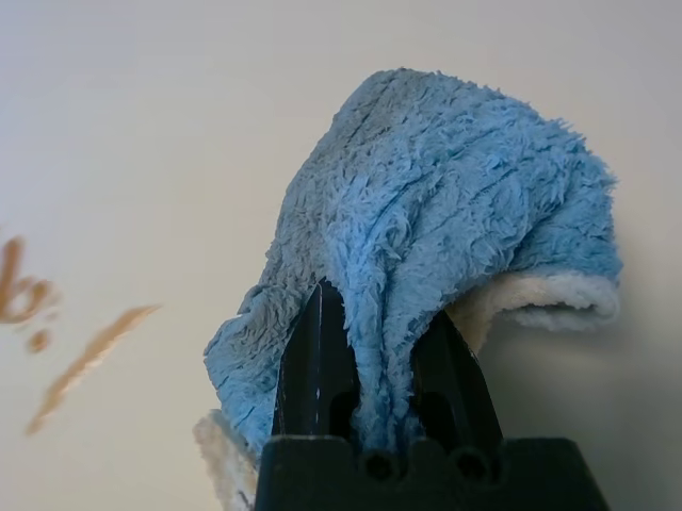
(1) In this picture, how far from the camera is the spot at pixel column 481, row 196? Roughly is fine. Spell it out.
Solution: Nine centimetres
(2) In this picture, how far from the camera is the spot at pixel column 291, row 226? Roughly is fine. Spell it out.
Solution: Eleven centimetres
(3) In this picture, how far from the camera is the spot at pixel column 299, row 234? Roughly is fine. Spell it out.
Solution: Eleven centimetres
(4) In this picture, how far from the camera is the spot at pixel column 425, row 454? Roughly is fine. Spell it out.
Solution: Six centimetres
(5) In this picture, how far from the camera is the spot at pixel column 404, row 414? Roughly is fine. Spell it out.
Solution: Eight centimetres
